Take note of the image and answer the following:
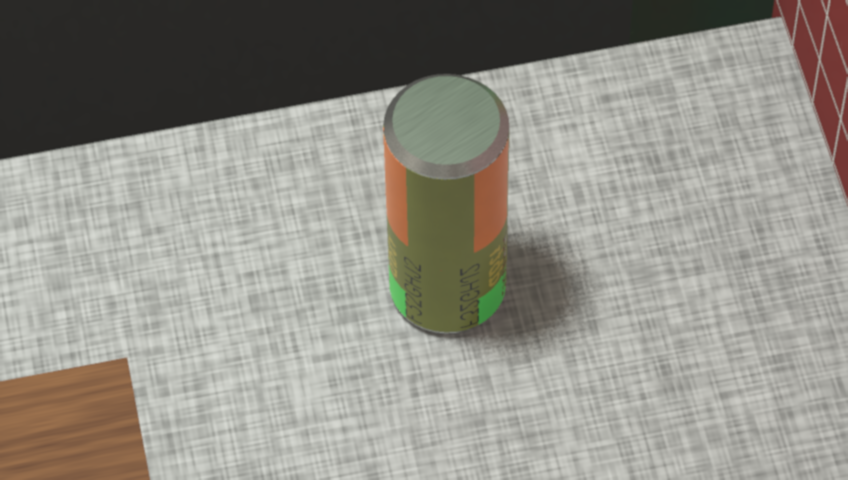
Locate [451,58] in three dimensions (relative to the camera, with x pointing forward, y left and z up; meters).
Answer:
(1.956, -0.018, 0.116)

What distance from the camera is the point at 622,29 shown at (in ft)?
6.463

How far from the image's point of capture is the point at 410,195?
1285 mm

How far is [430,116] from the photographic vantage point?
1.277 m

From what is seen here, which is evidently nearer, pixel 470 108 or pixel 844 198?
pixel 470 108

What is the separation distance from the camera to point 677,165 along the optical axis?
1423 millimetres

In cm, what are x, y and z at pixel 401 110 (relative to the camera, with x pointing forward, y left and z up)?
(127.9, 0.9, 5.4)

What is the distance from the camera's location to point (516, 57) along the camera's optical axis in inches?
77.58

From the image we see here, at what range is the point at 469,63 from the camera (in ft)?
6.446

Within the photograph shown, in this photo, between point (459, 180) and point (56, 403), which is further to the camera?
point (56, 403)

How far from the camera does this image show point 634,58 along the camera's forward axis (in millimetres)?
1457

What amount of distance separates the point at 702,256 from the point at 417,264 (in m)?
0.147

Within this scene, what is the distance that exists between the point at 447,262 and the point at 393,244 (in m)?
0.028

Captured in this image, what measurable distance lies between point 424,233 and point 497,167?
49 mm

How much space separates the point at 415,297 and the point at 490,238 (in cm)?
5.4

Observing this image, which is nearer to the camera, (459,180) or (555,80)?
(459,180)

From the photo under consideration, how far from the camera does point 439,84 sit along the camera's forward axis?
1.286 meters
